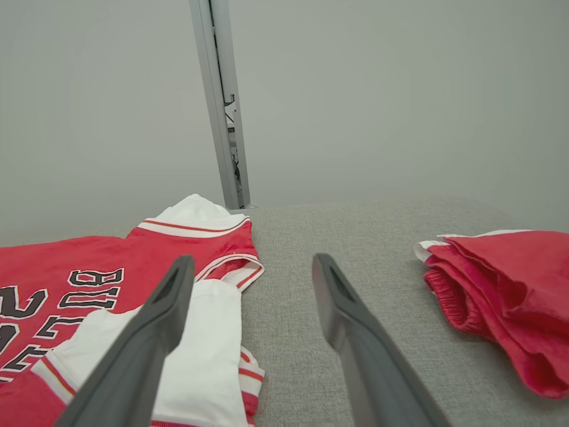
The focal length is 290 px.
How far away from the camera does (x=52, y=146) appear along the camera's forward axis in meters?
0.654

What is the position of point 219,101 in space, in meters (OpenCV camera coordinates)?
(-0.147, -0.247, 0.650)

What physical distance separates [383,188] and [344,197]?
0.093m

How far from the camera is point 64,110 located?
0.624 metres

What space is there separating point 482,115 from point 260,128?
48.2 centimetres

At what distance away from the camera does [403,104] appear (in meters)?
0.675

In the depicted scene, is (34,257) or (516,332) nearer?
(516,332)

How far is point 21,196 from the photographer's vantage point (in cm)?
69.7

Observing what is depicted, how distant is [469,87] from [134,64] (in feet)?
2.308

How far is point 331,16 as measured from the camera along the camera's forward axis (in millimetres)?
600

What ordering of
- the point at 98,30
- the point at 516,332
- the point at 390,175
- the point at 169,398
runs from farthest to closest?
1. the point at 390,175
2. the point at 98,30
3. the point at 516,332
4. the point at 169,398

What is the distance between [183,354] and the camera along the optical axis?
17.6 cm

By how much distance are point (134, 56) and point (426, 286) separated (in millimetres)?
673

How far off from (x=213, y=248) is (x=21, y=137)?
0.683 metres

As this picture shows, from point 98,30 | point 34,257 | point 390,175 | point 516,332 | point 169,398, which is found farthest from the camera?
point 390,175

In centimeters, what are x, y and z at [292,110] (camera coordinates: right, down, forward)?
(1.4, -22.6, 66.8)

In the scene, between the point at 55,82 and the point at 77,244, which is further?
the point at 55,82

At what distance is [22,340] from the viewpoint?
0.680ft

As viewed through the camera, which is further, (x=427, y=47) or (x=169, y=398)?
(x=427, y=47)

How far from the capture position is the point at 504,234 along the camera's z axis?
285 mm

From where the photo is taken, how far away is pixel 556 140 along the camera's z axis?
28.31 inches

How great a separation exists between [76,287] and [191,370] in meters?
0.184

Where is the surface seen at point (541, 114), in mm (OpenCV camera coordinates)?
(551, -213, 694)
